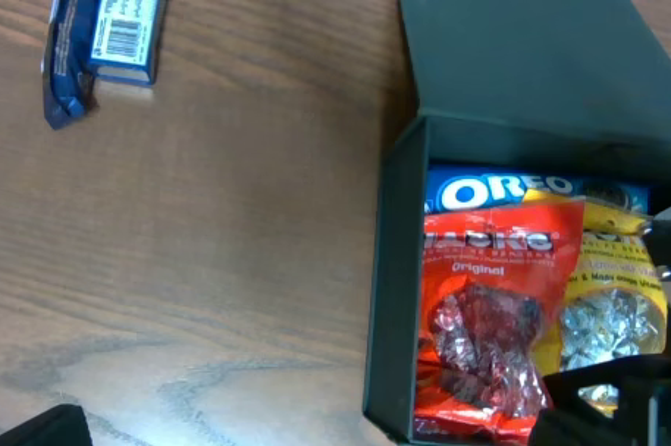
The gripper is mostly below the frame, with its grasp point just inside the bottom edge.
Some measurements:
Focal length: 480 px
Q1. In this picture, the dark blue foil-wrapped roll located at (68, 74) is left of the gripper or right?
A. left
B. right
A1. A.

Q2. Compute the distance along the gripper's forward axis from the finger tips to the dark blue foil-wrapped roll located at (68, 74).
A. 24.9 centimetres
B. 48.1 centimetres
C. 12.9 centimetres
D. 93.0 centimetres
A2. A.

